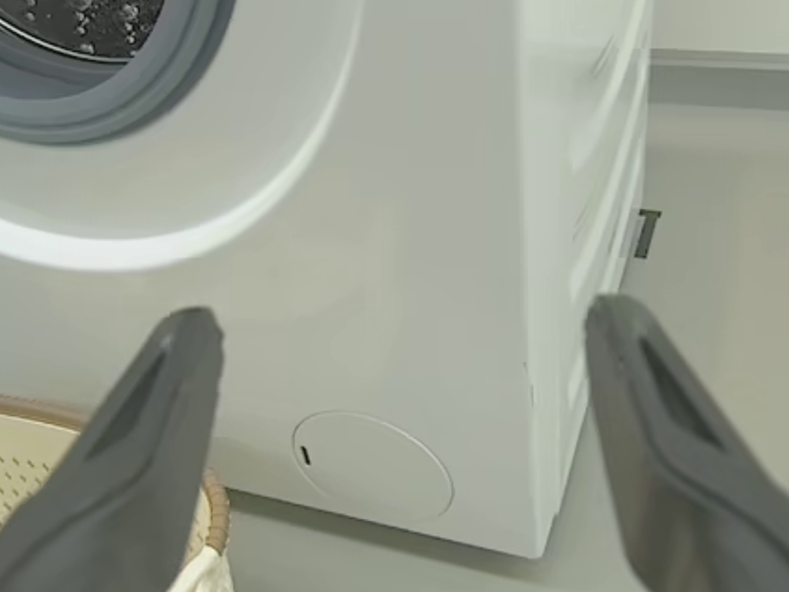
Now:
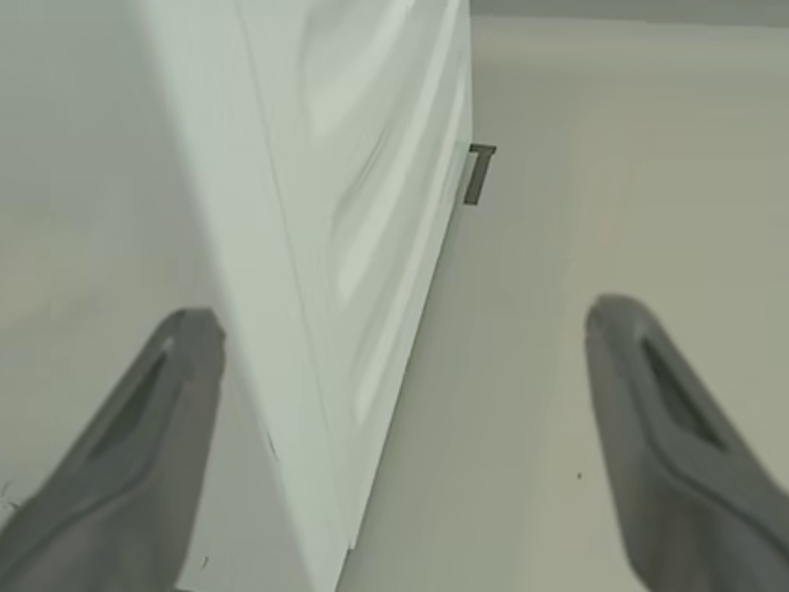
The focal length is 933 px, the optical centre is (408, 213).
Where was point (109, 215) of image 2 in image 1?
[456, 210]
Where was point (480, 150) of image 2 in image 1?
[647, 214]
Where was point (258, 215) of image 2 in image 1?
[546, 220]
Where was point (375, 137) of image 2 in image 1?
[598, 182]
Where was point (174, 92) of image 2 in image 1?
[524, 126]
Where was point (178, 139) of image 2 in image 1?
[520, 157]
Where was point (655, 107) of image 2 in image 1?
out of view
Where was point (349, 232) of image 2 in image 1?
[580, 252]
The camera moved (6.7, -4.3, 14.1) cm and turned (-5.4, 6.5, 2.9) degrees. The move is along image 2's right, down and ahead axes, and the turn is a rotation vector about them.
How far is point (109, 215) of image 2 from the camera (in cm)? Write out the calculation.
Match in image 1: (456, 210)
Lens distortion: small
Corrected for the turn = (456, 210) rotated by (5.4, -6.5, -2.9) degrees = (348, 122)
Disparity in x = 348 − 109 = 239 px
Pixels from centre = 348 − 408 = -60 px
Depth = (focal length × move right − pixels from centre × move ahead) ÷ disparity = (933 × 6.7 − (-60) × 14.1) ÷ 239 = (6251.1 − (-846)) ÷ 239 = 7097.1 ÷ 239 = 29.7 cm
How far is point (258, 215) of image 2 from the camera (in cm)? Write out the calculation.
Match in image 1: (546, 220)
Lens distortion: small
Corrected for the turn = (546, 220) rotated by (5.4, -6.5, -2.9) degrees = (437, 128)
Disparity in x = 437 − 258 = 179 px
Pixels from centre = 437 − 408 = 29 px
Depth = (focal length × move right − pixels from centre × move ahead) ÷ disparity = (933 × 6.7 − 29 × 14.1) ÷ 179 = (6251.1 − 408.9) ÷ 179 = 5842.2 ÷ 179 = 32.6 cm
